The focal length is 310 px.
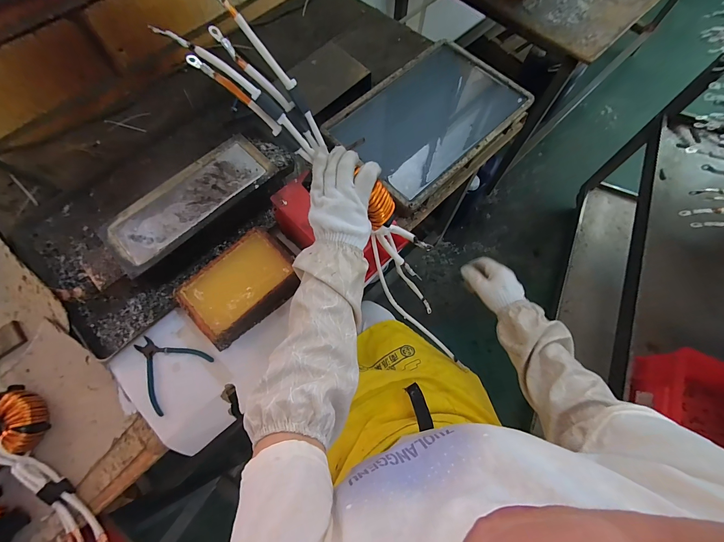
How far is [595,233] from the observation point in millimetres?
1414

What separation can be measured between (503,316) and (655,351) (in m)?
0.641

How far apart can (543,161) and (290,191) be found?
1.610m

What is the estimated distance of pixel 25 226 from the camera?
27.49 inches

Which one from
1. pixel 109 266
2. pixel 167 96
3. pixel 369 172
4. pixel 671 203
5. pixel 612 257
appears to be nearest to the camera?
pixel 369 172

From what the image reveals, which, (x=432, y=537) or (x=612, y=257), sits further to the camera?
(x=612, y=257)

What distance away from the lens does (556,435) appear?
419mm

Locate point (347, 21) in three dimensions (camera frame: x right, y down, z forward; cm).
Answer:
(-4.5, -75.6, 94.3)

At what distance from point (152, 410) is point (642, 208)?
4.763 ft

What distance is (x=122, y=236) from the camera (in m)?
0.590

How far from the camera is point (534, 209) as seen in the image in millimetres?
1569

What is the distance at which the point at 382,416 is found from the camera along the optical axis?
55.6 cm

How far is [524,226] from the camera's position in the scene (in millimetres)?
1555

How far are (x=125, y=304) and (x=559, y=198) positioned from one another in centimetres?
180.8

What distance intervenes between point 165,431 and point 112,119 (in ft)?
2.579

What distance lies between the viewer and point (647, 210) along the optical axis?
3.237ft

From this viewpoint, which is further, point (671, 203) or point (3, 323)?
point (671, 203)

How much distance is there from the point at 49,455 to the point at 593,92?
2632 millimetres

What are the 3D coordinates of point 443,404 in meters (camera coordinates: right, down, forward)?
(0.142, 0.232, 0.542)

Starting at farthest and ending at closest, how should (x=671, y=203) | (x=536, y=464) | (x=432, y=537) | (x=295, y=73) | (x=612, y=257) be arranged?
(x=612, y=257) → (x=671, y=203) → (x=295, y=73) → (x=536, y=464) → (x=432, y=537)

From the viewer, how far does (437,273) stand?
1.477m

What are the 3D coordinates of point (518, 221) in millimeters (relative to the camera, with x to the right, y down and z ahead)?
(785, -250, 1564)

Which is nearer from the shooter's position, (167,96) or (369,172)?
(369,172)
